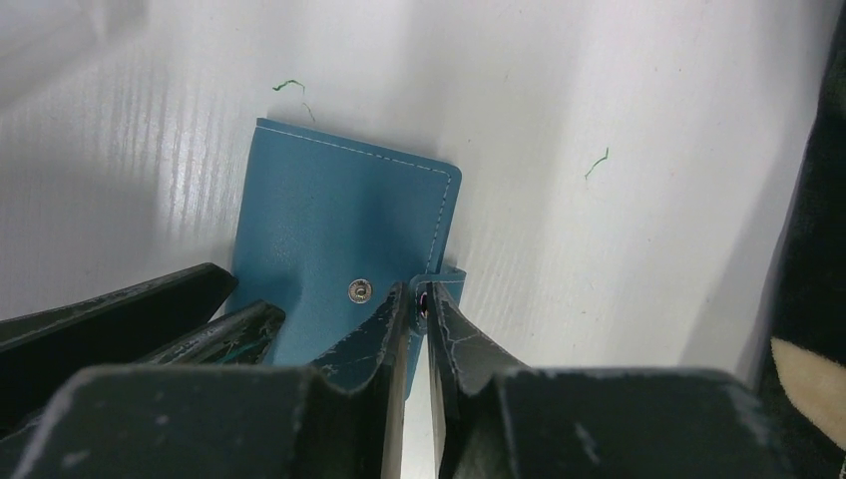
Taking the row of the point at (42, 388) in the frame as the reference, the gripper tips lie above it.
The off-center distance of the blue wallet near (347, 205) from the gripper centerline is 2.5 centimetres to the left.
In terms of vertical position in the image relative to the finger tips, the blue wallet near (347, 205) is further up.
